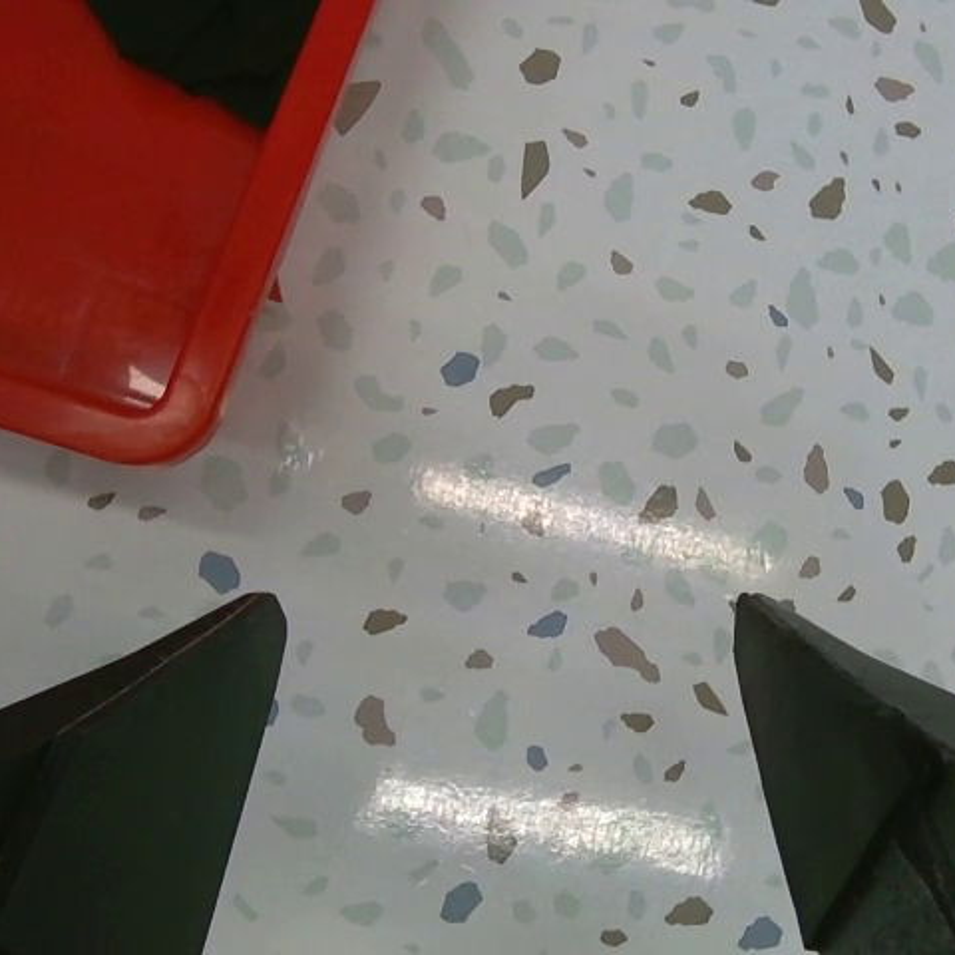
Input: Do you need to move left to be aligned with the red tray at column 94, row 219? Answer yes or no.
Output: yes
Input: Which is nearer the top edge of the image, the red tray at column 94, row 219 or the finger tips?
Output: the red tray at column 94, row 219
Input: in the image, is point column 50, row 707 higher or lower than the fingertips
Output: lower
